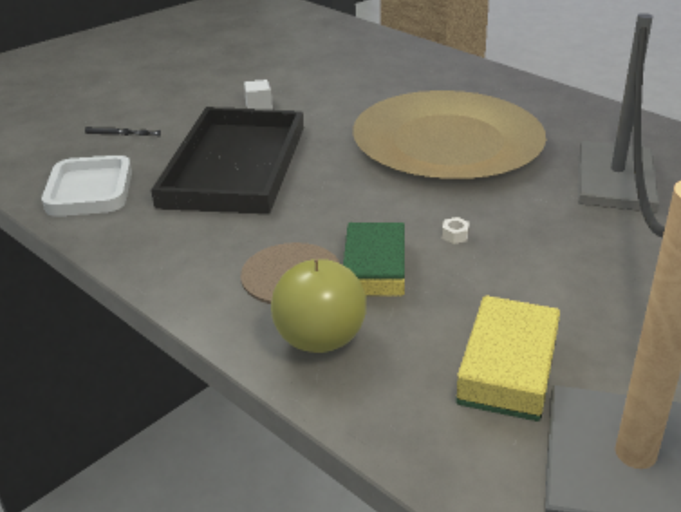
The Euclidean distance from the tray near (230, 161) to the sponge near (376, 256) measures 28.0 centimeters.
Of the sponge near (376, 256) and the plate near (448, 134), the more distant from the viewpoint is the plate.
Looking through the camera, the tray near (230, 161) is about 94.0 centimeters away.
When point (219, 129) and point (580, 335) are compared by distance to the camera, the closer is point (580, 335).
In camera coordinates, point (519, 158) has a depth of 90.7 centimeters.
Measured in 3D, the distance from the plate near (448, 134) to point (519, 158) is 11.0 centimeters.
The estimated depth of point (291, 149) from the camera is 94.5 centimeters.
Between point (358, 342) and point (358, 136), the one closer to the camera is point (358, 342).
